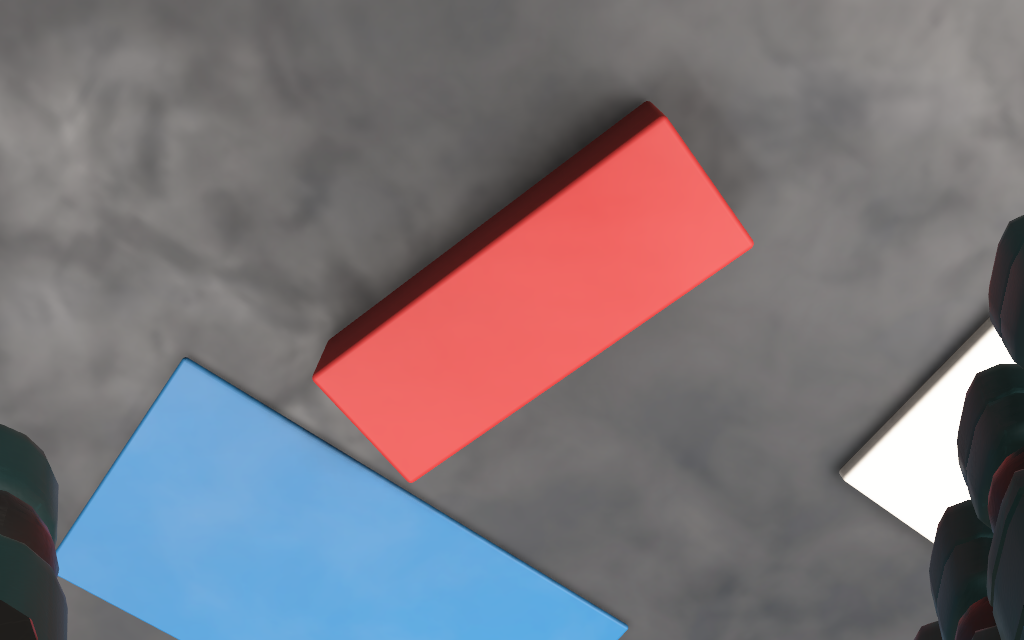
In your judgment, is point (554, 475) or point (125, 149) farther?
point (554, 475)

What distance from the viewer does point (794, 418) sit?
371 mm

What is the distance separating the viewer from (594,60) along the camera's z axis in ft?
1.05

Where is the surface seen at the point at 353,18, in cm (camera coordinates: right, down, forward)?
(-5.4, -10.2, 31.3)

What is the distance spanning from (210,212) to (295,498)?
0.397 ft

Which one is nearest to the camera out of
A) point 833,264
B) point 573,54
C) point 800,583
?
point 573,54

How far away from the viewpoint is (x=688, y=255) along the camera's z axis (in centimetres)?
30.9

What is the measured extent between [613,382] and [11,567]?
259 mm

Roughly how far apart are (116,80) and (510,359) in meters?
0.17

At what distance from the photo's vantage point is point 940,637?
0.18 metres

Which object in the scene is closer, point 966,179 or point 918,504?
point 966,179

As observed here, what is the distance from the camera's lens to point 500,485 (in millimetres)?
381

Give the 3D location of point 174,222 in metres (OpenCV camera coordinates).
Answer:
(-0.123, -0.036, 0.338)

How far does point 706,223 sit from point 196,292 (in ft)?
0.62

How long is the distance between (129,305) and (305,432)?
82mm

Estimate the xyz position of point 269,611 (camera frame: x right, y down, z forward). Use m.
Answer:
(-0.104, 0.125, 0.398)

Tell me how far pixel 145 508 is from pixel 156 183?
0.14m

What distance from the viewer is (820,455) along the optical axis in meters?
0.38

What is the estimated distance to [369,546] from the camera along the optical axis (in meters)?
0.39

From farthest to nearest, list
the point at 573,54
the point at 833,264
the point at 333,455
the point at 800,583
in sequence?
the point at 800,583 → the point at 333,455 → the point at 833,264 → the point at 573,54

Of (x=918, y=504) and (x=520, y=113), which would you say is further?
(x=918, y=504)

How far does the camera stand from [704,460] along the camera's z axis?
1.239 feet

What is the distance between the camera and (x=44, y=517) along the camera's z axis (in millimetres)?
157
